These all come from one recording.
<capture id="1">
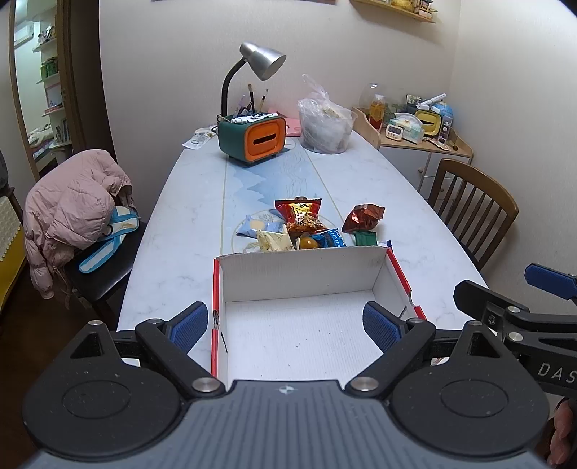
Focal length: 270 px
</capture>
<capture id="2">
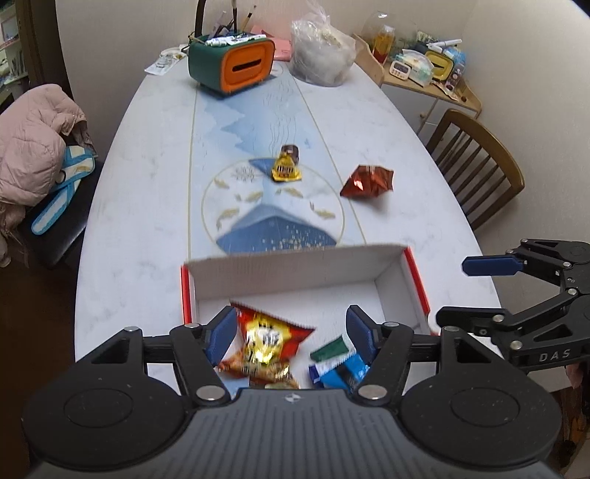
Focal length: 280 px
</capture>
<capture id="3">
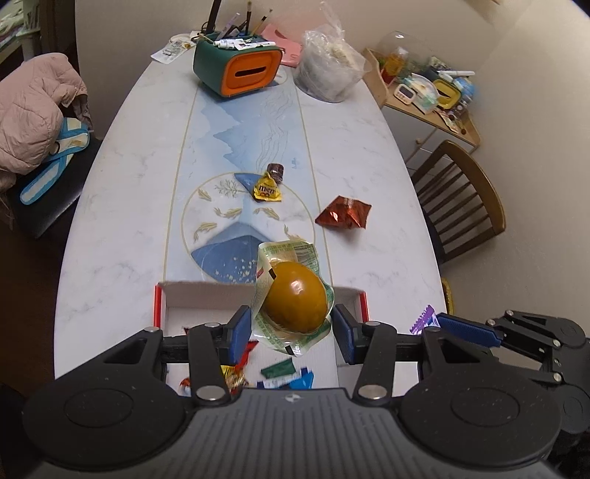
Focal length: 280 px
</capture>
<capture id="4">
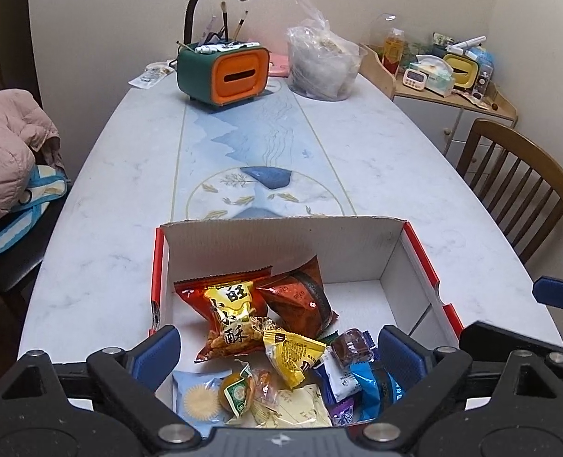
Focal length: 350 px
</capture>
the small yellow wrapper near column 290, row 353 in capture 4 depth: 31.4 cm
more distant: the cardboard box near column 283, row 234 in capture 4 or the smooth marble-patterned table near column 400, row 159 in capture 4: the smooth marble-patterned table
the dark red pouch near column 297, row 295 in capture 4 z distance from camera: 34.7 cm
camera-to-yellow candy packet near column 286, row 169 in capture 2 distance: 49.6 cm
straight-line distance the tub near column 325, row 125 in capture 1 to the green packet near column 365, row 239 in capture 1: 52.7 cm
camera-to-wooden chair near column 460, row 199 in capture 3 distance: 104.0 cm
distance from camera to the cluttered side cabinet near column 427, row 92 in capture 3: 87.9 cm
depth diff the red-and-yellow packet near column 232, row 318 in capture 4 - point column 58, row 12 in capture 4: -57.4 cm
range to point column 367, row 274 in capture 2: 40.1 cm
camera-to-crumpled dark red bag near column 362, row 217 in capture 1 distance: 58.8 cm
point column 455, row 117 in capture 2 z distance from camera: 90.4 cm
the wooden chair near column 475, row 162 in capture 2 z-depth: 95.6 cm
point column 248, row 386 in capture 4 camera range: 29.0 cm
